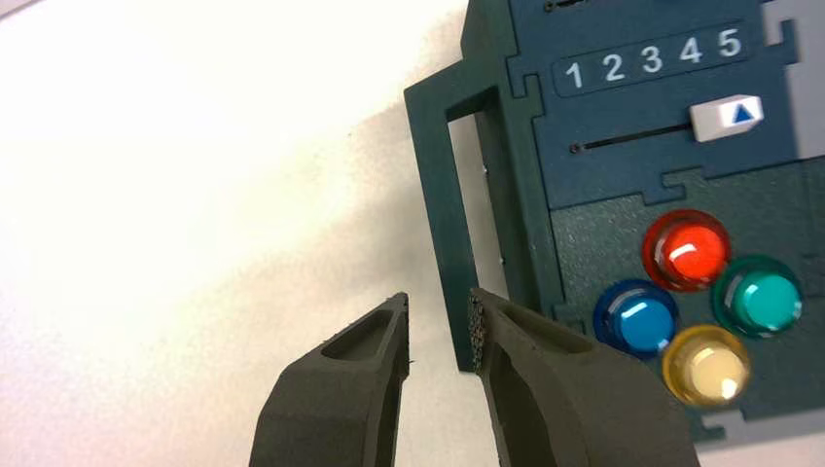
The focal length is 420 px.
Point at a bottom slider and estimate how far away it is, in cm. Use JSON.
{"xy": [726, 117], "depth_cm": 15.0}
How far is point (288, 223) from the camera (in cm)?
26.1
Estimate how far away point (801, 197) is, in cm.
16.4
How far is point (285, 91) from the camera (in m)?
0.258
